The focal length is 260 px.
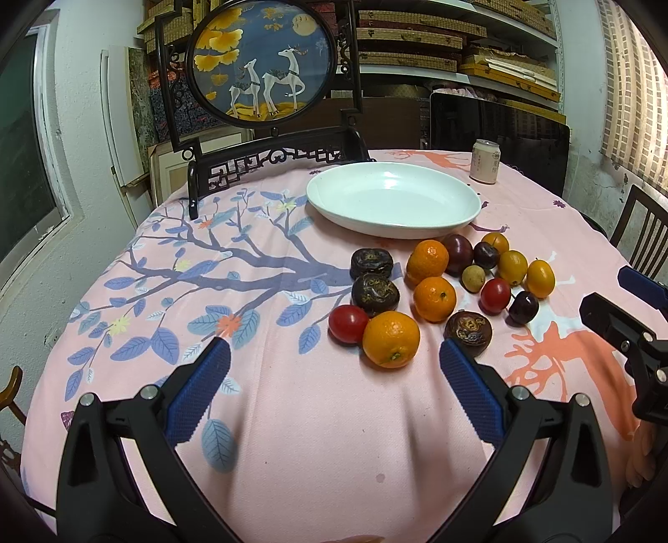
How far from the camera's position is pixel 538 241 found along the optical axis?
0.935ft

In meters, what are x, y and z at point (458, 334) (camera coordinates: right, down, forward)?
(0.094, 0.052, 0.172)

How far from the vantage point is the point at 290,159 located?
1.676 ft

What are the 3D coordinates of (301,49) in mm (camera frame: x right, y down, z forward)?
(-65, -430, 377)

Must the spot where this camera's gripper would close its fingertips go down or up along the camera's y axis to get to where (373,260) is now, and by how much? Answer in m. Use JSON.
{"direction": "up", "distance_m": 0.039}

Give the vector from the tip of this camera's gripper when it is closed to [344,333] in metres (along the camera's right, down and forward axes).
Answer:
(0.008, 0.016, 0.053)

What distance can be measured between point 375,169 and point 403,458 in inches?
17.49

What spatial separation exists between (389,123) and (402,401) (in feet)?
4.076

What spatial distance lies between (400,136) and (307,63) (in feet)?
2.787

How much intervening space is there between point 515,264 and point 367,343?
0.182 meters

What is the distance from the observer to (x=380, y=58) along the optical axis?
35.70 inches

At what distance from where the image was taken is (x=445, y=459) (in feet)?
0.370

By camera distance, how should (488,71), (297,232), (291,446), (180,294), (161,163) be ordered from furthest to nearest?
(161,163) > (488,71) > (297,232) > (180,294) > (291,446)

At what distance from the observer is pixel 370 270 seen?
0.237 meters

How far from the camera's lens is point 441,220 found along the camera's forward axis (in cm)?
32.7

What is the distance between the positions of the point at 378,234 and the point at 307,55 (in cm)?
41.9

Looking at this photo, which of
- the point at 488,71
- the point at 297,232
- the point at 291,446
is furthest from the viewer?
the point at 488,71

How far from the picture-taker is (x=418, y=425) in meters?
0.135

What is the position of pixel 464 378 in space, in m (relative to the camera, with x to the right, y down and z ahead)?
(0.051, 0.044, 0.083)

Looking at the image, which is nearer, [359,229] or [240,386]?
[240,386]

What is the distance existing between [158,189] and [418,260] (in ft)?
4.899

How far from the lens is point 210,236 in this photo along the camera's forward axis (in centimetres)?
34.3

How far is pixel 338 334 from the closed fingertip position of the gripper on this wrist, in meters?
0.058

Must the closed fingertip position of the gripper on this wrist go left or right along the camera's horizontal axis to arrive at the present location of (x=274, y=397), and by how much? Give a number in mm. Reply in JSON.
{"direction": "left", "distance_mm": 41}

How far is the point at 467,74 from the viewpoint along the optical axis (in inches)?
36.15

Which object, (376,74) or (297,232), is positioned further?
(376,74)

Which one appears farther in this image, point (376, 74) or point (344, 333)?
point (376, 74)
